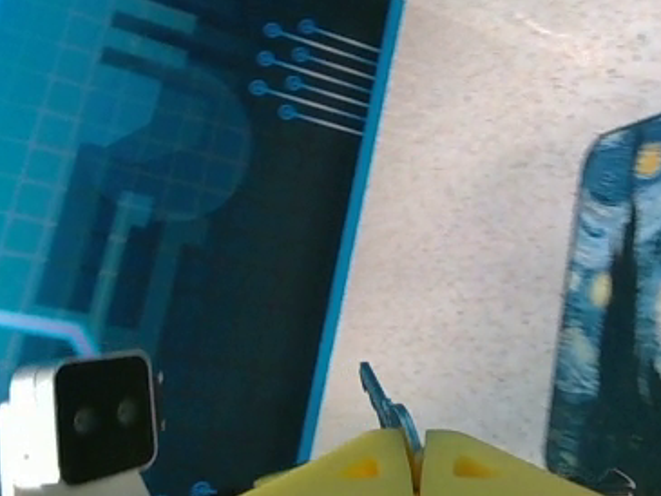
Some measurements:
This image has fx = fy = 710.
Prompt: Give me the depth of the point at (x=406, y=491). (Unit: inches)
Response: Estimated at 3.0 in.

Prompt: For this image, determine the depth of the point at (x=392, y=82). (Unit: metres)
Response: The camera is 0.780 m from the point at (x=392, y=82).

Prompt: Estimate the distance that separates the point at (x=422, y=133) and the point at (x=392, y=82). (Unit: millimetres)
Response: Straight line: 150 mm.

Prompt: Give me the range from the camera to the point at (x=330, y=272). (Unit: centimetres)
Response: 84.5 cm, roughly.

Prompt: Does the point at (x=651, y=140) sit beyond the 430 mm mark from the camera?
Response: No.

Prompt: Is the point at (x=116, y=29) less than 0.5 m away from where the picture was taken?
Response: No.

